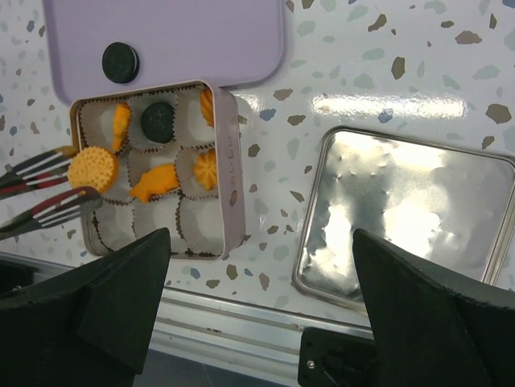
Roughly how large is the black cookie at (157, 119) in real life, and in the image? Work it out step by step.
Actual size: about 4.5 cm
Endpoints: (157, 102), (157, 142)
Size in pixels = 142 - 102 = 40 px
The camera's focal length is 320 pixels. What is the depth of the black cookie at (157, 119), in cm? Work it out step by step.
Distance = focal length * actual size / size in pixels = 320 * 4.5 / 40 = 36.0 cm
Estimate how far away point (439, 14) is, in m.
0.288
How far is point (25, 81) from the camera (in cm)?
43.5
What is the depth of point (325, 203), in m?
0.337
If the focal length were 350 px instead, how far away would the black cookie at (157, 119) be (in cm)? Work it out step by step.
Distance = focal length * actual size / size in pixels = 350 * 4.5 / 40 = 39.4 cm
